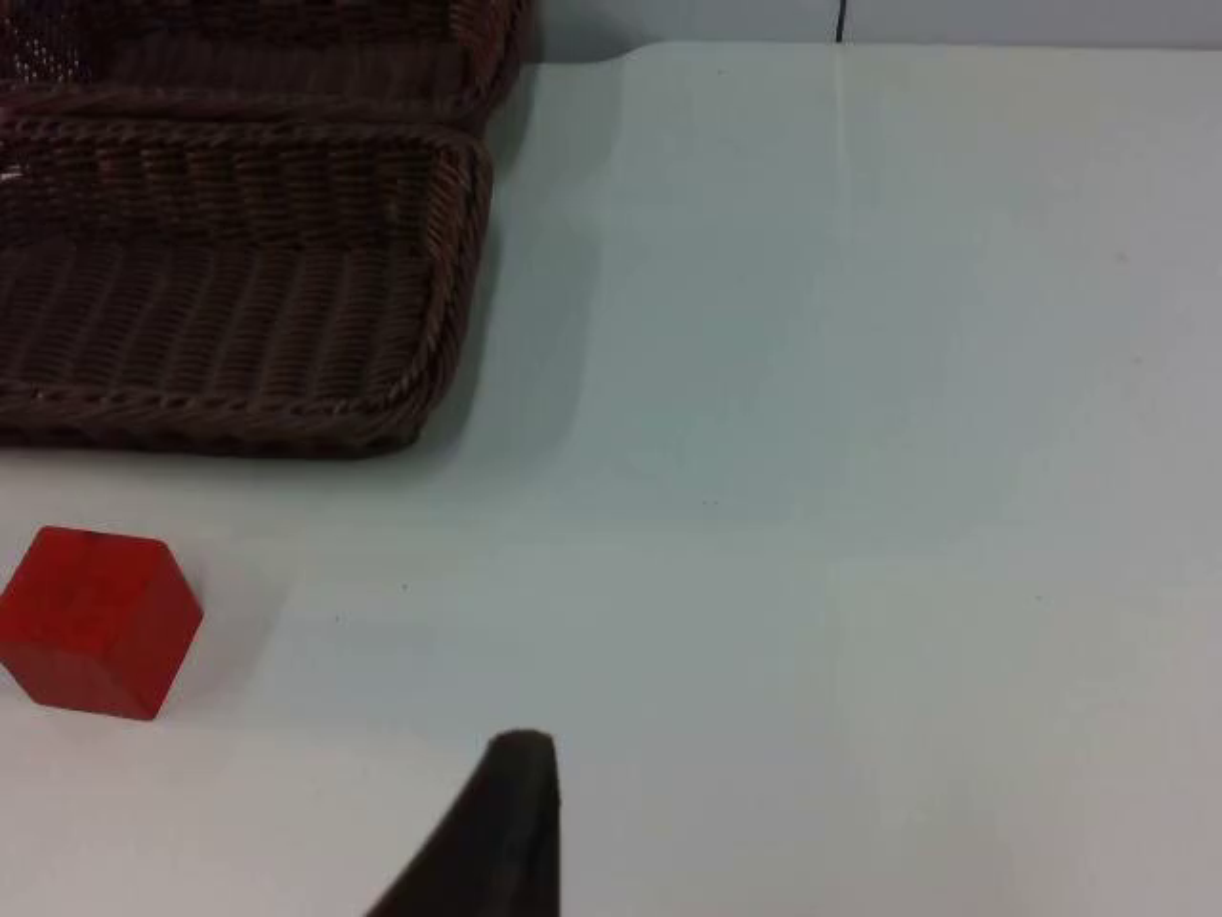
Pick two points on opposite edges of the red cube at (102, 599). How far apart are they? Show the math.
Real size ≈ 6.6 cm
Opposite edges: (87, 711), (111, 535)
Size in the image = √((111 − 87)² + (711 − 535)²) = 178 px
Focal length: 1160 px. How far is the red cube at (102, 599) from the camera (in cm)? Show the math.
Depth = focal length × real size ÷ size in the image = 1160 × 6.6 ÷ 178 = 43.0 cm
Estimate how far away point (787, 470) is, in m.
0.50
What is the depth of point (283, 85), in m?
0.67
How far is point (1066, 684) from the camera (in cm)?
43.1
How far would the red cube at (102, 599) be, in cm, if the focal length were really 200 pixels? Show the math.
Depth = focal length × real size ÷ size in the image = 200 × 6.6 ÷ 178 = 7.4 cm
